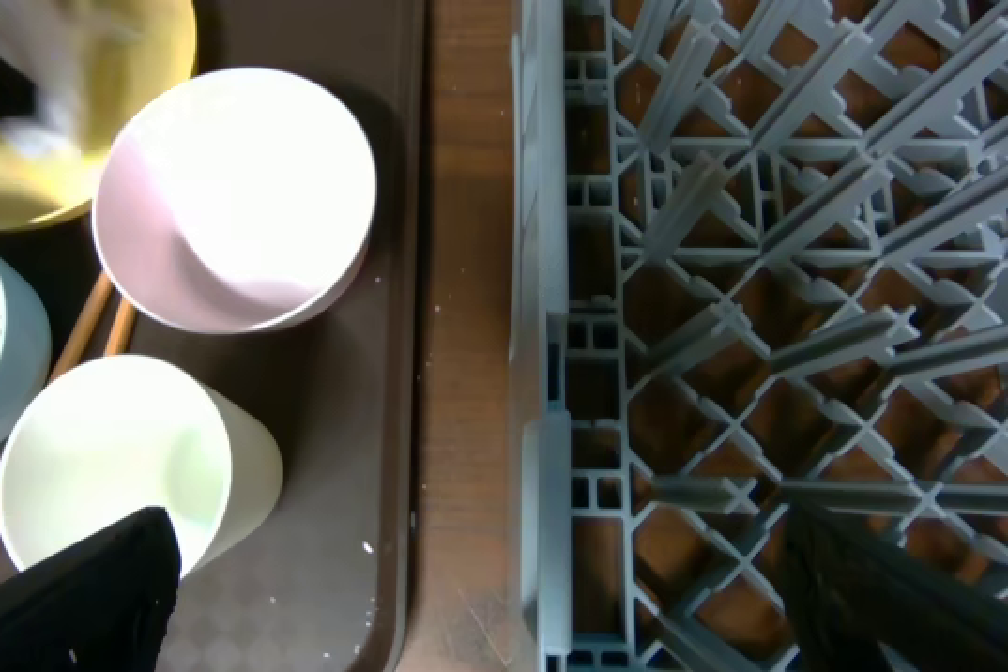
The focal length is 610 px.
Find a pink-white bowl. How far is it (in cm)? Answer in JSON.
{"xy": [235, 198], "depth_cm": 29.1}
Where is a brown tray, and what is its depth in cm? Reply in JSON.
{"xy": [290, 609], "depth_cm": 25.6}
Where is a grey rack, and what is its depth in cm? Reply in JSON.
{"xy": [781, 179], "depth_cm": 28.1}
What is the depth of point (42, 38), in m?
0.291
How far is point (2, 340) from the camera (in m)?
0.238
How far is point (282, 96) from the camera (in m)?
0.264
